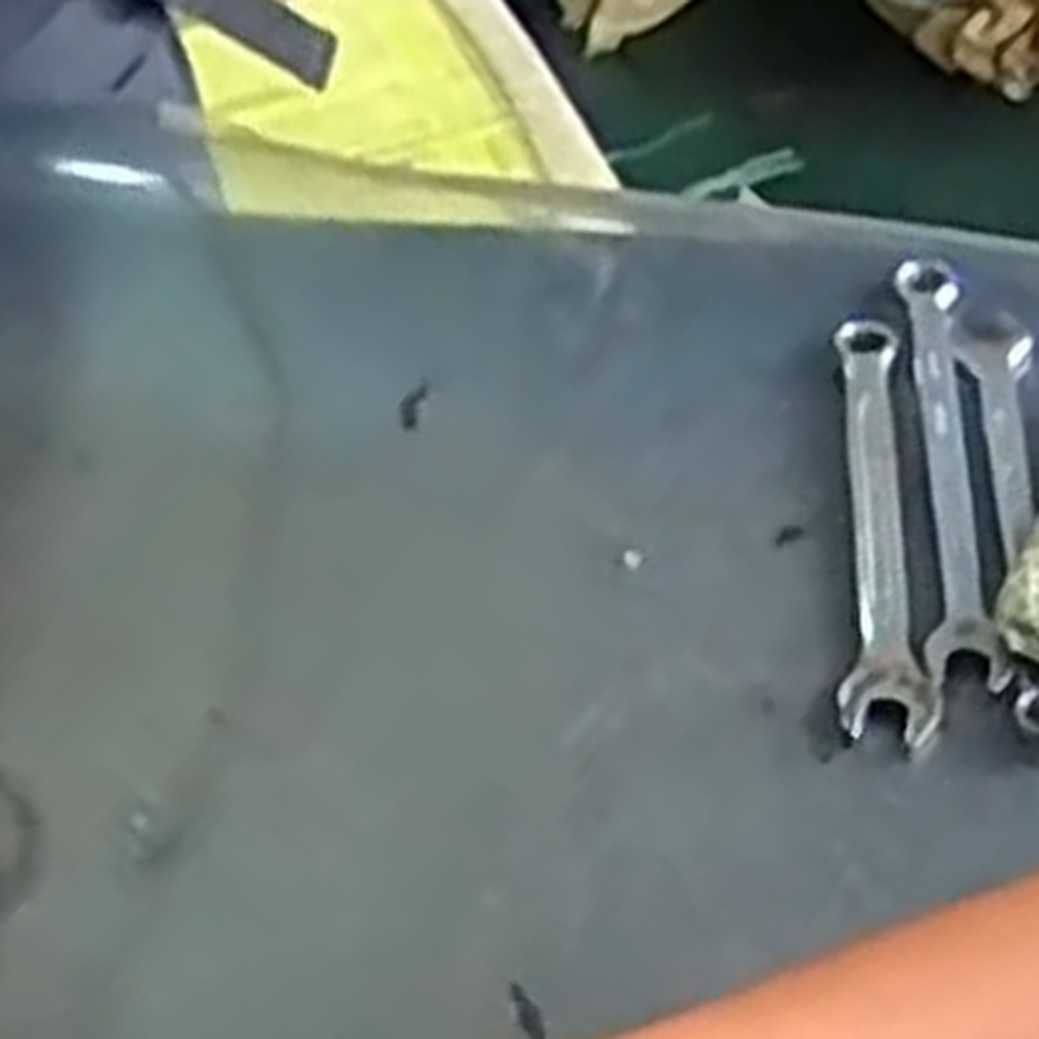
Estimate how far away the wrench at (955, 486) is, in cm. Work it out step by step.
Edge pixels: (935, 262), (989, 687)
Physical span across the line of sight ≈ 12.8 cm
Apparent span = √((989 - 935)² + (687 - 262)²) = 428 px
Focal length ≈ 1910 px
Depth = focal length × physical span / apparent span = 1910 × 12.8 / 428 = 57.1 cm
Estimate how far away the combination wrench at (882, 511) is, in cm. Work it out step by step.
Edge pixels: (896, 332), (902, 744)
Physical span across the line of sight ≈ 12.1 cm
Apparent span = √((902 - 896)² + (744 - 332)²) = 412 px
Depth = focal length × physical span / apparent span = 1910 × 12.1 / 412 = 56.1 cm
